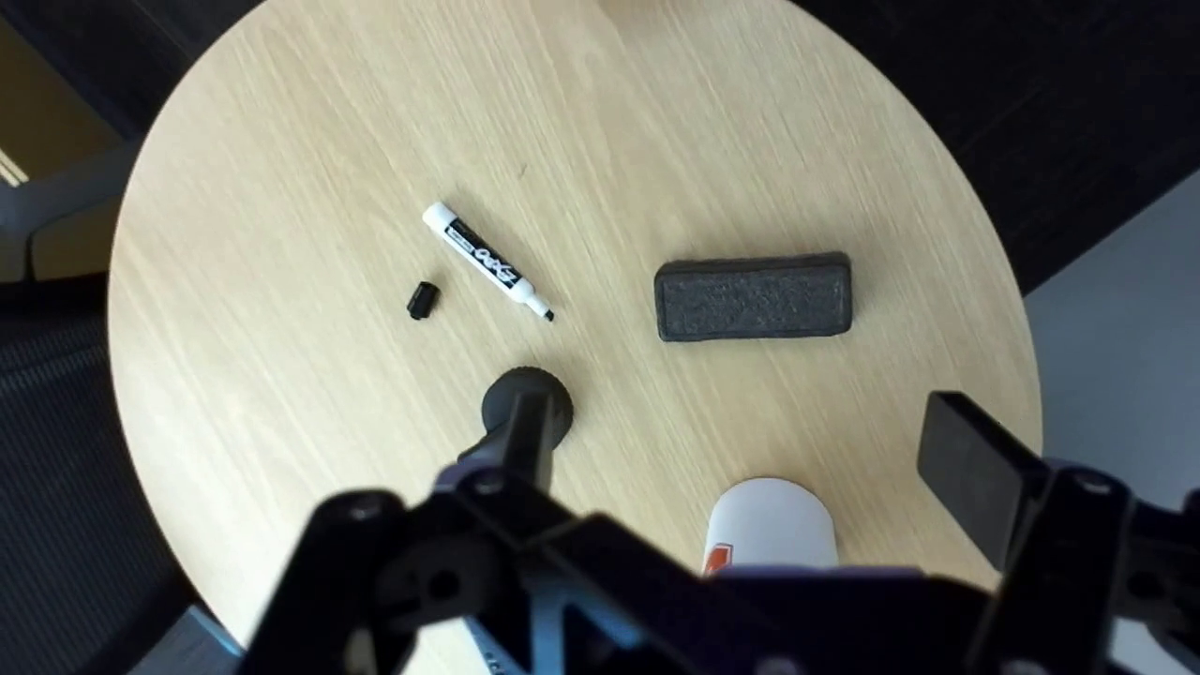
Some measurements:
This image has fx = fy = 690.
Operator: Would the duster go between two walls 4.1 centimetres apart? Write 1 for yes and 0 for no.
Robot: 0
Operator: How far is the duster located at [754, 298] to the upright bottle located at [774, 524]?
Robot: About 14.9 centimetres, straight-line.
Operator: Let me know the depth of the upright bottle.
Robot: Roughly 45.0 centimetres from the viewpoint.
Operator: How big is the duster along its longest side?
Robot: About 12.3 centimetres, I think.
